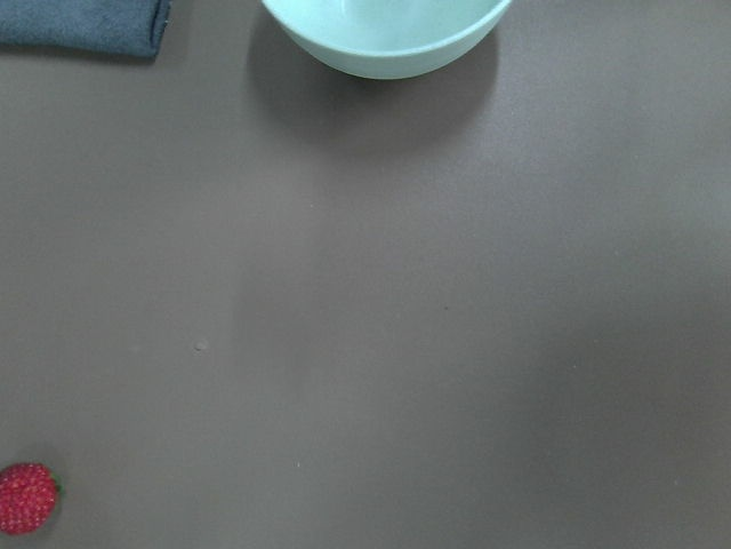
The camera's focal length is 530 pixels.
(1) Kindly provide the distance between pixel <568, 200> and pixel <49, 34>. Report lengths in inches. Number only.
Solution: 12
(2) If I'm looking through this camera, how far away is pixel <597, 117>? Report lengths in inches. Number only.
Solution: 11
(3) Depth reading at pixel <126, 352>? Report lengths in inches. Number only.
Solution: 11
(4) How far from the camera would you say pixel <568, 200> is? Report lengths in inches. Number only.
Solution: 10
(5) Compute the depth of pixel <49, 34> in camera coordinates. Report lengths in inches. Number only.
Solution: 12
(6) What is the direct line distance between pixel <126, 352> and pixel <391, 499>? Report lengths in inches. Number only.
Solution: 6
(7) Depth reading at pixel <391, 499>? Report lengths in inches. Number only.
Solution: 10
